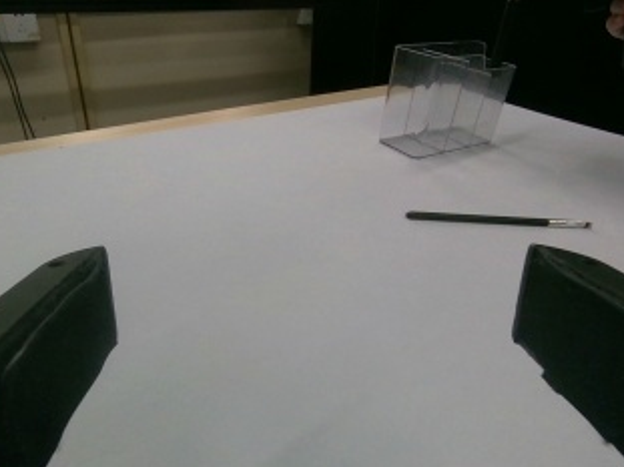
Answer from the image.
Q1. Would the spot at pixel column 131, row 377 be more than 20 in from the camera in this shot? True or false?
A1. false

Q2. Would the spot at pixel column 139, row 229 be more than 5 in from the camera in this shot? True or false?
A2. true

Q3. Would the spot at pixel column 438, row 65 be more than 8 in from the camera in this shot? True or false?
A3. true

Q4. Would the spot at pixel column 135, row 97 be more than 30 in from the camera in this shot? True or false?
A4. true

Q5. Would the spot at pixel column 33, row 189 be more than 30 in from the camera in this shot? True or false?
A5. false

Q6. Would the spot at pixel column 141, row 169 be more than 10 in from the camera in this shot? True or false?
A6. true

